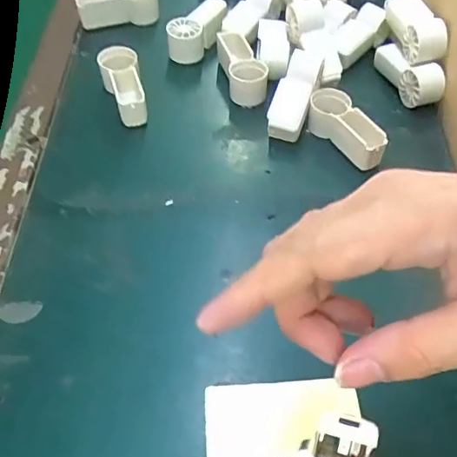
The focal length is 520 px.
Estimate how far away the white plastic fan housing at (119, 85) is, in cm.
52.3
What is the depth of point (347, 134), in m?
0.48
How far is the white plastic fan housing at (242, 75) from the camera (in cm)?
55.3
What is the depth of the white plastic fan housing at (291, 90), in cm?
51.4
